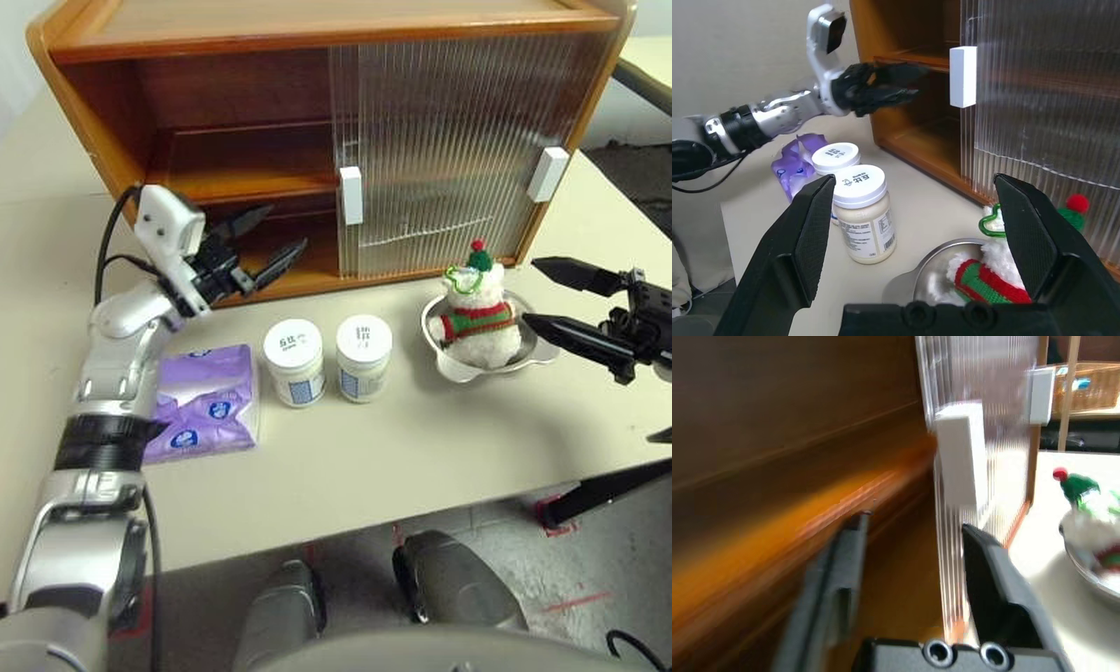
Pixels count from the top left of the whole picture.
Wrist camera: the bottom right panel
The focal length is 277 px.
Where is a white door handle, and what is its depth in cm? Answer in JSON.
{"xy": [958, 454], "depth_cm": 13.4}
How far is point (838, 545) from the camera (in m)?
0.081
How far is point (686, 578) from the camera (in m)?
0.077
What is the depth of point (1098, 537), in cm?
26.6
